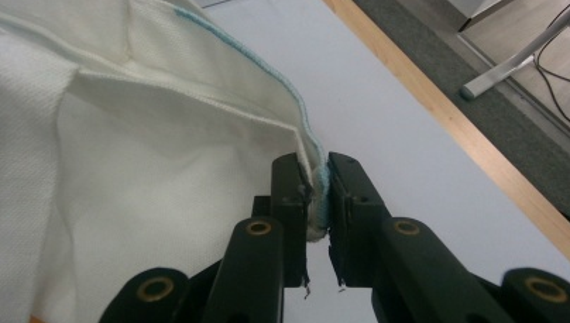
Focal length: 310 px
Which sits closer to the camera, the surface at (x=445, y=130) or the surface at (x=502, y=131), in this frame? surface at (x=445, y=130)
What's the camera's distance to the surface at (x=484, y=48)? Answer in m. Just the number. 1.45
What's the camera depth reading for the surface at (x=473, y=205)? Answer in m. Just the number. 0.28
Which is closest to the camera between the surface at (x=569, y=43) and the surface at (x=558, y=217)? surface at (x=558, y=217)
What's the as-the-crow-flies distance from the surface at (x=484, y=48) to the surface at (x=569, y=43)? Answer in m. Just the number. 0.57
